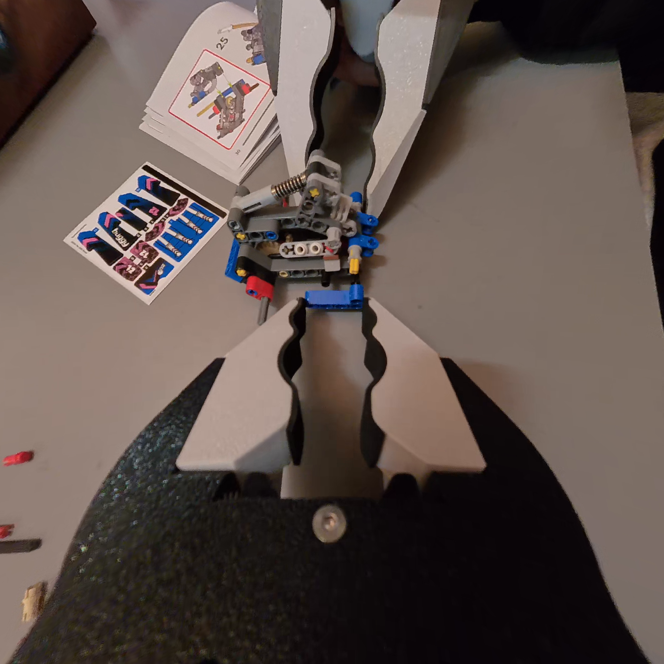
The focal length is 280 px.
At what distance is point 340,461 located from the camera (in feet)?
0.454

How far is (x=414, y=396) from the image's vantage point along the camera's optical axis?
81 millimetres

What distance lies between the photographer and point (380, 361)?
0.321ft

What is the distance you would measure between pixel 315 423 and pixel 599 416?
0.461 feet

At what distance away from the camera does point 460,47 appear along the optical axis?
22.0 cm

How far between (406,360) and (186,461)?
6.9cm

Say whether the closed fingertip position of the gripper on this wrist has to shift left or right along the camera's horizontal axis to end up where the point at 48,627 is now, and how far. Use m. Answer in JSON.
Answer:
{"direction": "left", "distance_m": 0.042}

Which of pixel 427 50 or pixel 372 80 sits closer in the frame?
pixel 427 50

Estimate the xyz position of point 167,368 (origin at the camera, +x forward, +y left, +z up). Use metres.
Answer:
(0.158, 0.093, -0.021)

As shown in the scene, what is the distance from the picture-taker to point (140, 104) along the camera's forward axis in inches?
8.77

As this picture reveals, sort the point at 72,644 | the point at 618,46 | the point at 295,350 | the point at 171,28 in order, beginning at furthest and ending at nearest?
the point at 171,28
the point at 618,46
the point at 295,350
the point at 72,644

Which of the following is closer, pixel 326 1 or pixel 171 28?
pixel 326 1

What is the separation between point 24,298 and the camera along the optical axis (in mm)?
176

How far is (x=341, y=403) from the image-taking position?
0.147 metres

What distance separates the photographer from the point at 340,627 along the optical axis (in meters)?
0.039

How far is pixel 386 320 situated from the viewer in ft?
0.375

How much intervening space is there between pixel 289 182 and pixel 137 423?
146mm

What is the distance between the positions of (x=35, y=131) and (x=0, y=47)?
50 millimetres

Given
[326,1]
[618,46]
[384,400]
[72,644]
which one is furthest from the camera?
[618,46]

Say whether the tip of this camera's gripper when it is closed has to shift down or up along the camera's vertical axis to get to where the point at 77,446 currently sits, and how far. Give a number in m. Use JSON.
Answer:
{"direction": "down", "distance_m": 0.075}

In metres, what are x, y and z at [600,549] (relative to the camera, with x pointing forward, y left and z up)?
(0.121, -0.117, -0.095)

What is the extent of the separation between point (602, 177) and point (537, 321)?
0.371 ft

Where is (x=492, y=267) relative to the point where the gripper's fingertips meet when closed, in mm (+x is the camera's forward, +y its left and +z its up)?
(11, -95, 24)

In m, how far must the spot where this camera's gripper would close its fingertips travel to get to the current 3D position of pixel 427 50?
0.123

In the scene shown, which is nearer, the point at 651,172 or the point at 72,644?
the point at 72,644

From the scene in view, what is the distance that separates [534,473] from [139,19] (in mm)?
433

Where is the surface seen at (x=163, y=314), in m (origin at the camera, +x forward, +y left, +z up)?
(0.168, 0.101, 0.011)
